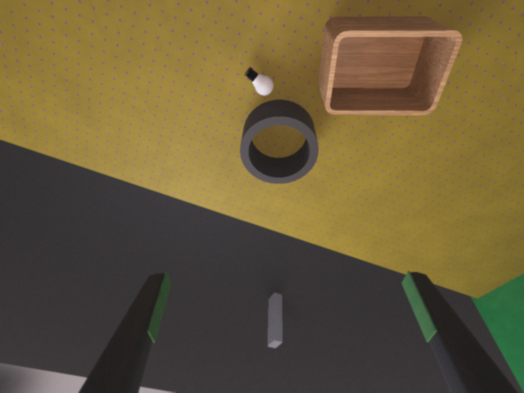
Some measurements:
The lateral correction needed for the bin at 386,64 is to the right.
Measured from the fingertips, the bulb is 26.4 centimeters away.
The lateral offset of the spot at 385,119 from the gripper fingertips is 14.9 centimeters to the right.
